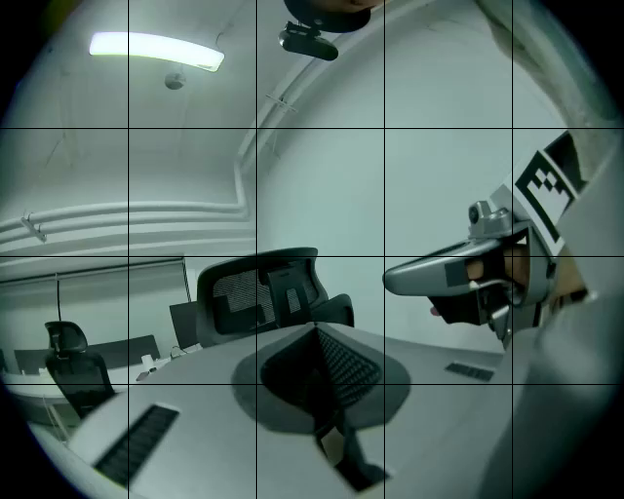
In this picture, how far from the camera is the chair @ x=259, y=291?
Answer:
In this image, the depth of the chair @ x=259, y=291 is roughly 28.9 cm.
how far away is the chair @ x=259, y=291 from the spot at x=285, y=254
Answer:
The straight-line distance between the spot at x=285, y=254 and the chair @ x=259, y=291 is 9.8 cm.
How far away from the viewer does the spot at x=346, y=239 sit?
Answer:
From the lens, the spot at x=346, y=239 is about 110.9 cm away.
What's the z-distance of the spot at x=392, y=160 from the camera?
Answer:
The depth at the spot at x=392, y=160 is 81.3 cm.
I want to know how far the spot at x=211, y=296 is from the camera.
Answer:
Judging by eye, the spot at x=211, y=296 is 24.4 cm from the camera.
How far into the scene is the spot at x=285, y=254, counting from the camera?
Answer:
The camera sees the spot at x=285, y=254 at a depth of 29.1 cm.
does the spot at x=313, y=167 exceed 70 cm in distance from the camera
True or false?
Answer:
True
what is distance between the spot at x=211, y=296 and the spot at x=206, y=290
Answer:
The 3D distance between the spot at x=211, y=296 and the spot at x=206, y=290 comes to 1.5 cm.
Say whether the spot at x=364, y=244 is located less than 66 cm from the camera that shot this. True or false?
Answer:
False
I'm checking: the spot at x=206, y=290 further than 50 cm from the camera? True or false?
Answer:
False
